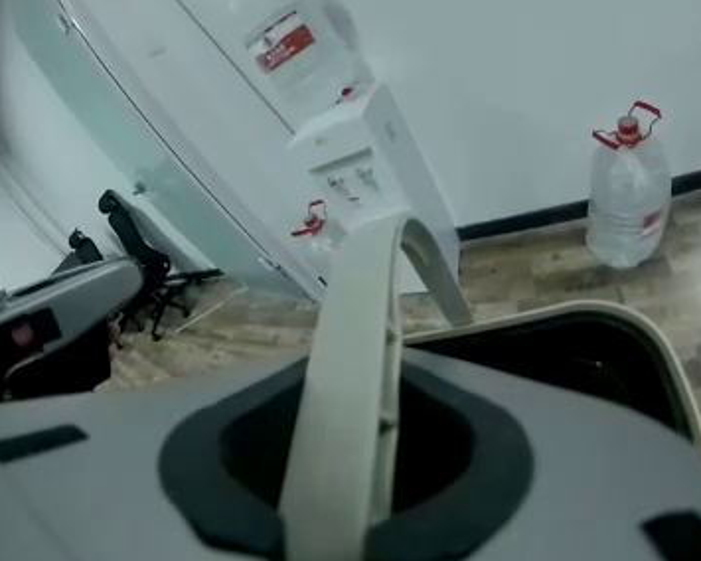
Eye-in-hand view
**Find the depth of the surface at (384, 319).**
3.4 inches.

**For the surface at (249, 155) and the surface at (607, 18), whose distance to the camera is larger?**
The surface at (249, 155).

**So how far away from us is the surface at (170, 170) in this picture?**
43.9 inches.

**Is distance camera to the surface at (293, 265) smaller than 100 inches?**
Yes.

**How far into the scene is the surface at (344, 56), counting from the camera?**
26.2 inches.

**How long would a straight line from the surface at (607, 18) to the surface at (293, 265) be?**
59.8 inches.

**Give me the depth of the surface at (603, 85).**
22.7 inches.

